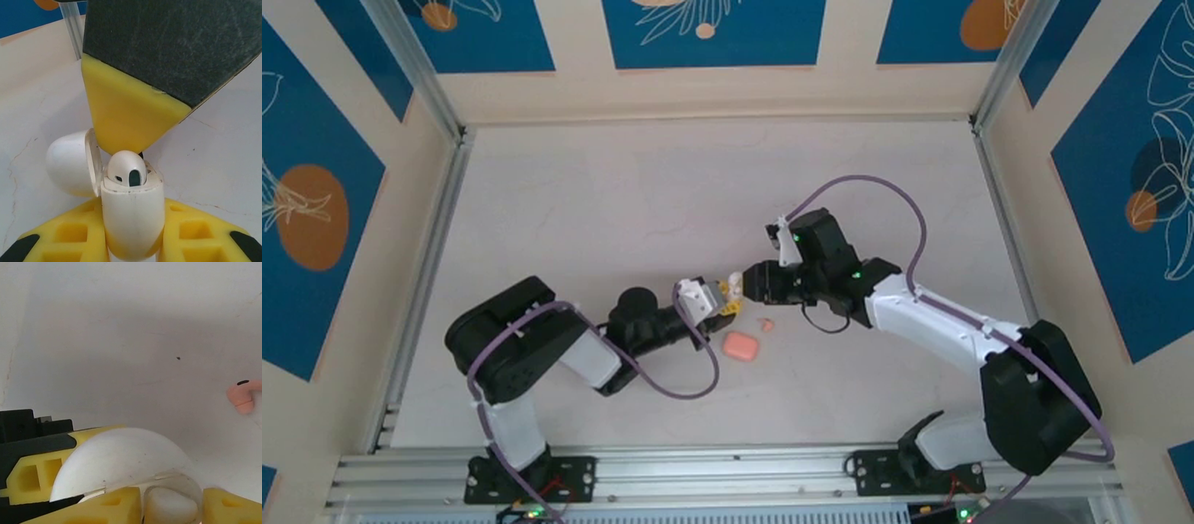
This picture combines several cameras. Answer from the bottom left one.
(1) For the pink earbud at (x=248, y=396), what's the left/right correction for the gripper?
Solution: I'd say 5.2 centimetres right.
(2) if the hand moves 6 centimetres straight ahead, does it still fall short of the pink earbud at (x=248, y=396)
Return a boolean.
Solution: true
